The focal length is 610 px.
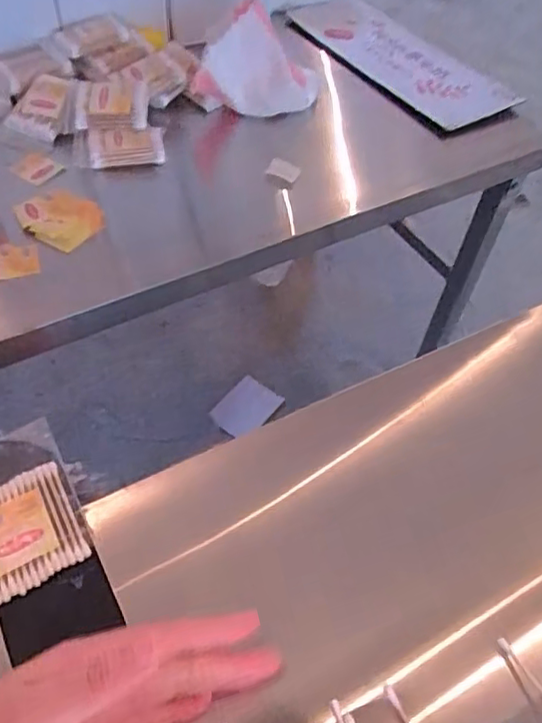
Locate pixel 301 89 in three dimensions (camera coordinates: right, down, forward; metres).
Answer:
(0.036, -0.320, 0.722)

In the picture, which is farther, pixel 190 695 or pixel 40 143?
pixel 40 143

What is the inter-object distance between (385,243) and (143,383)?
2.061 feet

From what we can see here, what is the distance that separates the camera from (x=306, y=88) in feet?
2.373

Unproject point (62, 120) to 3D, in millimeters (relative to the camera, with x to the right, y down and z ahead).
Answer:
(-220, -254, 651)

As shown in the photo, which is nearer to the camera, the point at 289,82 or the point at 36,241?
the point at 36,241

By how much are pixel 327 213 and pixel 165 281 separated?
22.3 centimetres

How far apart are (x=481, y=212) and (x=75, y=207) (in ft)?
1.693

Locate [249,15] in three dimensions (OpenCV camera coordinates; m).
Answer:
(-0.022, -0.362, 0.643)

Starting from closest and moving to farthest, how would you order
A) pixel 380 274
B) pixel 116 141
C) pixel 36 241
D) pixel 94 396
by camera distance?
pixel 36 241 < pixel 116 141 < pixel 94 396 < pixel 380 274

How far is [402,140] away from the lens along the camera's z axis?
2.463 ft

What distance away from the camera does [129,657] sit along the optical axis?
249 millimetres

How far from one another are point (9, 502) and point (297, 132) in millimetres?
507

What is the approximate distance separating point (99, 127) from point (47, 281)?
21.1 centimetres

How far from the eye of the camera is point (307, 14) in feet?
3.063

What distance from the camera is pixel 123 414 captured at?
1.029m

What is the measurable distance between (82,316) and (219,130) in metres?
0.342

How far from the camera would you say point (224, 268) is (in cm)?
55.9

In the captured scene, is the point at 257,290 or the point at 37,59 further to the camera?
the point at 257,290

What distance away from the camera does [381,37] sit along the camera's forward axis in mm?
862

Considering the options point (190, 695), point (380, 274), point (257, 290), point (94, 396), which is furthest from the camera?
point (380, 274)

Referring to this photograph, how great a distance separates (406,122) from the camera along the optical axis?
75.7 cm

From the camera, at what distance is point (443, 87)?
0.772 metres
